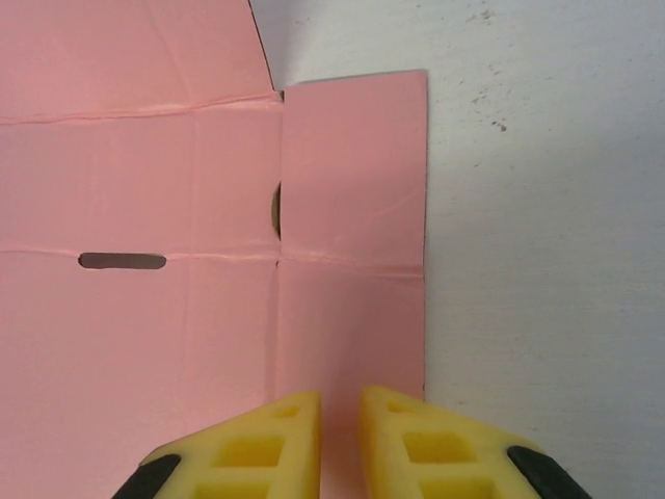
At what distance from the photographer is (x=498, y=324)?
85 mm

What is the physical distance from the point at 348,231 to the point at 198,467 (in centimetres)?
5.7

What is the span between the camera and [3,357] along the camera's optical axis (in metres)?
0.130

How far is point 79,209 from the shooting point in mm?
129

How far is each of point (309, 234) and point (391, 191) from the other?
22 millimetres

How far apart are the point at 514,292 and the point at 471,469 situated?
0.128 ft

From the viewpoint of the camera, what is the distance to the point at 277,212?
4.17 inches

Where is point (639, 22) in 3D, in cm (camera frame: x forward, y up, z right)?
(8.2, 4.6, 6.2)

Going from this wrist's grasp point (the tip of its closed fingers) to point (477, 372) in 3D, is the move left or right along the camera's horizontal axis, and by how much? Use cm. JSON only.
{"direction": "right", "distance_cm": 2.9}

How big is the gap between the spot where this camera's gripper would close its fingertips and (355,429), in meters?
0.007

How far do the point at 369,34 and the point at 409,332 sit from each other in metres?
0.075

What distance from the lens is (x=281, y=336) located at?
98 mm

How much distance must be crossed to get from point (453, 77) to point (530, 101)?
18 mm

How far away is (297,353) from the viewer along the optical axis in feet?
0.317

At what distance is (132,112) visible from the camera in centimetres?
12.5

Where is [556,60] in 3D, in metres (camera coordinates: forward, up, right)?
(0.087, 0.041, 0.048)

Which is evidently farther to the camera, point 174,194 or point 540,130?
point 174,194

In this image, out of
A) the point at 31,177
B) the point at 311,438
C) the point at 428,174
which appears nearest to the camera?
the point at 311,438

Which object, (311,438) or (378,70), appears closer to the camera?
(311,438)

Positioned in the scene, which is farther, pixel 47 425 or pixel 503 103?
pixel 47 425

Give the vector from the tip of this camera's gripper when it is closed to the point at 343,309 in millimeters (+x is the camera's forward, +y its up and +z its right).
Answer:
(1, 22, 1)

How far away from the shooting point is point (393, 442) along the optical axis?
0.067 meters

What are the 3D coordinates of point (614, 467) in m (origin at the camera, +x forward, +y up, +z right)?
(0.076, -0.041, 0.053)

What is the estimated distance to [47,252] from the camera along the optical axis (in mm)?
131

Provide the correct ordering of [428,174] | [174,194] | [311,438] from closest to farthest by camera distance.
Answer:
[311,438] < [428,174] < [174,194]

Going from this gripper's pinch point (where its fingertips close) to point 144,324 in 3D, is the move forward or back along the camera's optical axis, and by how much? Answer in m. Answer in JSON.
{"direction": "forward", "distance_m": 0.019}
